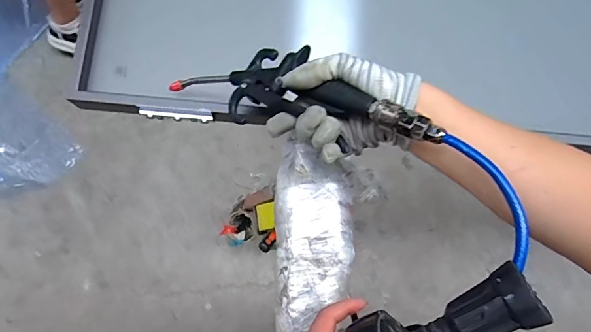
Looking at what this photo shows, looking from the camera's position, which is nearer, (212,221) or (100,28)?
(100,28)

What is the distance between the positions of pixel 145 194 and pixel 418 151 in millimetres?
1161

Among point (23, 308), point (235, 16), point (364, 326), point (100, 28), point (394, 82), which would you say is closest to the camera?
point (364, 326)

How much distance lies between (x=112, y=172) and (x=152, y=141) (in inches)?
6.50

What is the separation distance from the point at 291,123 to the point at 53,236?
1.23 m

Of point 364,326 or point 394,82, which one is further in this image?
point 394,82

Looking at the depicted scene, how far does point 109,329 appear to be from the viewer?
123.7 cm

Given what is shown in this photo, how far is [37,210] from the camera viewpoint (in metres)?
1.34

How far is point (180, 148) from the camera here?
4.599 ft

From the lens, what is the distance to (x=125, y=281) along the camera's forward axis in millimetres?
1284

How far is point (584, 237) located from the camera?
298mm

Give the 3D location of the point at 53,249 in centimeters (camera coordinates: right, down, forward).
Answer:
(-77.0, 26.7, 132.4)

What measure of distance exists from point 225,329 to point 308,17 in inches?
40.93

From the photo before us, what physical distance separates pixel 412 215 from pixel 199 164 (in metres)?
0.72

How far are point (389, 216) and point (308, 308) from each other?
92.1cm

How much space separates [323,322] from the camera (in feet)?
1.14

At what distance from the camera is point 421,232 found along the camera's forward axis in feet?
4.45

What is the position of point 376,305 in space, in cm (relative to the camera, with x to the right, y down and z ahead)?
(25.6, 43.9, 130.9)

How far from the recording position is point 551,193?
30.8 centimetres

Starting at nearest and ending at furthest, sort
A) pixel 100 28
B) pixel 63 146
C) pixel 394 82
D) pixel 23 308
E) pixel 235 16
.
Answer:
pixel 394 82
pixel 100 28
pixel 235 16
pixel 23 308
pixel 63 146

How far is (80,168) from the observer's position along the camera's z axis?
4.525ft

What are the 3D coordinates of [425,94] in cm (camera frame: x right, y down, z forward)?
(11.6, -6.4, 37.0)

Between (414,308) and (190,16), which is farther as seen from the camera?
(414,308)
